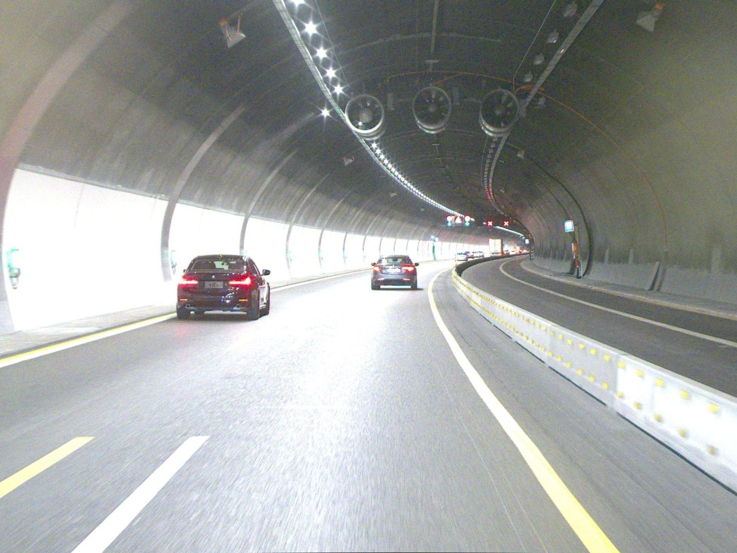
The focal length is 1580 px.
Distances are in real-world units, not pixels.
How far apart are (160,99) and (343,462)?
25702 mm

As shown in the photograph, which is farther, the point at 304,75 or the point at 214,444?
the point at 304,75

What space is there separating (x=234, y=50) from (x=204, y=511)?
97.0 feet

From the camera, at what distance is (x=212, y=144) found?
47.0 m

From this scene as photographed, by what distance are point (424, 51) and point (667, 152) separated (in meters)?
8.77

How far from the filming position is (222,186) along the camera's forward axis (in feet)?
177

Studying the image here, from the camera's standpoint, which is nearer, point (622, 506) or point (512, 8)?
point (622, 506)

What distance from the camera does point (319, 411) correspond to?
15.2 metres

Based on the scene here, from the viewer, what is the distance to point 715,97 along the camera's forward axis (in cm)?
4054

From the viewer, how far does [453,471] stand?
1100cm

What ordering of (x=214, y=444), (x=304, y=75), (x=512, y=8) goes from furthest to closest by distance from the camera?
(x=304, y=75), (x=512, y=8), (x=214, y=444)

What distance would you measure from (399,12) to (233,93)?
5.04 metres

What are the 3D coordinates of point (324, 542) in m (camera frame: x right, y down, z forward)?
(-0.23, 1.39, 8.35)

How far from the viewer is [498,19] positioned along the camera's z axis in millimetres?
44939

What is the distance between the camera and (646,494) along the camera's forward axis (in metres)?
10.1

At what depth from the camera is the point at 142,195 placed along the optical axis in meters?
40.9

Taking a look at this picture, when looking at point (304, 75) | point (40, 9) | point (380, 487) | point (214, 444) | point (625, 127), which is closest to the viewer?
point (380, 487)

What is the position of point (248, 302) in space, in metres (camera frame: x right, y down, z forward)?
(-2.53, 0.55, 33.35)

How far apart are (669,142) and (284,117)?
42.6 ft

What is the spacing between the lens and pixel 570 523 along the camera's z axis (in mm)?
8816

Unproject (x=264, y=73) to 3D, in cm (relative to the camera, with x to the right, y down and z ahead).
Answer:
(-289, -559, 4384)

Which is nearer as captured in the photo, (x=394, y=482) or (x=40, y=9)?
(x=394, y=482)

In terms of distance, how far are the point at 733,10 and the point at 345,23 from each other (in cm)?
1291
